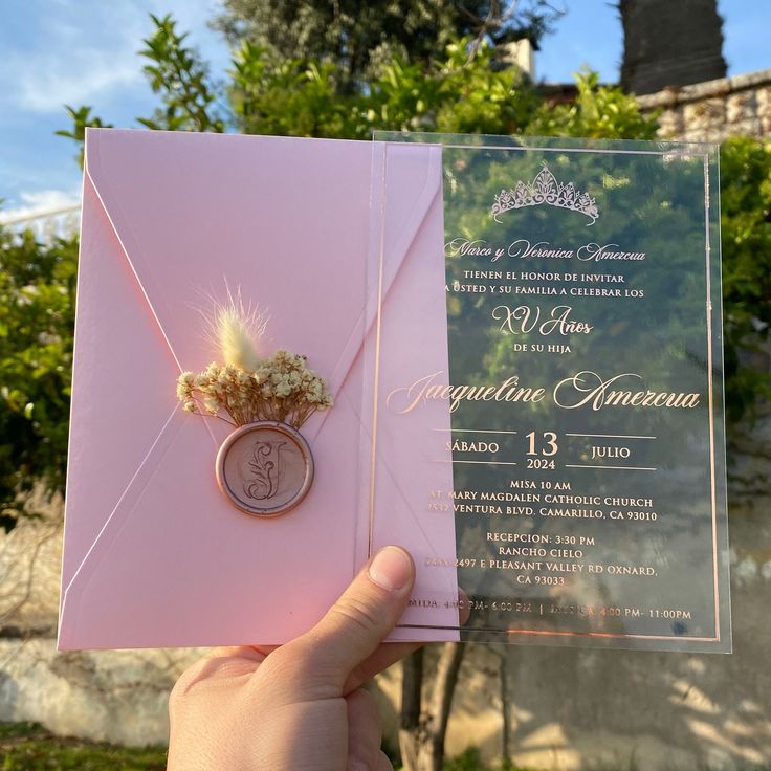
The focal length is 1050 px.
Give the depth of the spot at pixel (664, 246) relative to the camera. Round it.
38 cm
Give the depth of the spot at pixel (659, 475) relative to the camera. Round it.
37 cm
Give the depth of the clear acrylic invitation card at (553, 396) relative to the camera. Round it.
37 cm
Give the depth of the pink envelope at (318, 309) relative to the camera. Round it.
38 cm
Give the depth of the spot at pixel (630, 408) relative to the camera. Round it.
37 cm
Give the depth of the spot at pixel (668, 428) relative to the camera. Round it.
37 cm
